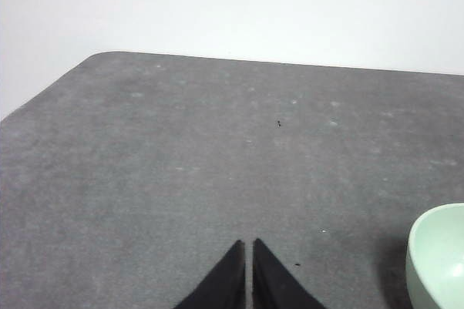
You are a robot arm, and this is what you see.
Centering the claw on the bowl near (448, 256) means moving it 14.5 cm to the right and 8.2 cm down.
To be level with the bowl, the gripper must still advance 11.4 cm.
